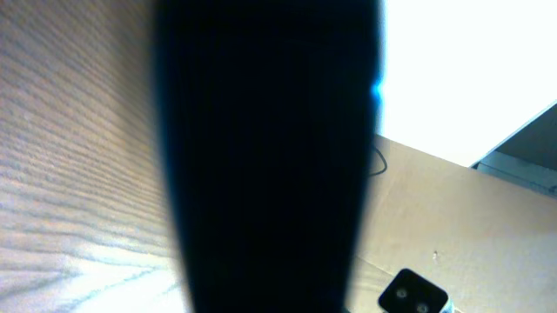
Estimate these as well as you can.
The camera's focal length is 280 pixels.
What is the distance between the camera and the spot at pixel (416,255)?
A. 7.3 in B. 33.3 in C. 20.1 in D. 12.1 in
B
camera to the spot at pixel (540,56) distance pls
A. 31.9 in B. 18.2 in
B
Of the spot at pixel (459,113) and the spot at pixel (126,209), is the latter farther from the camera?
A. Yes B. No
B
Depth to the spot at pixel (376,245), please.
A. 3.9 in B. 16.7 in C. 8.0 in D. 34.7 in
D
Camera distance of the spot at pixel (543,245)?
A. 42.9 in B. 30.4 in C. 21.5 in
B
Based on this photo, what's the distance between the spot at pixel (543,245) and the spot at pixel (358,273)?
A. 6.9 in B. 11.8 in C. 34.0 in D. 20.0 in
D
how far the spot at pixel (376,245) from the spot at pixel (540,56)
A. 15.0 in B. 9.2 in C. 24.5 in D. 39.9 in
C
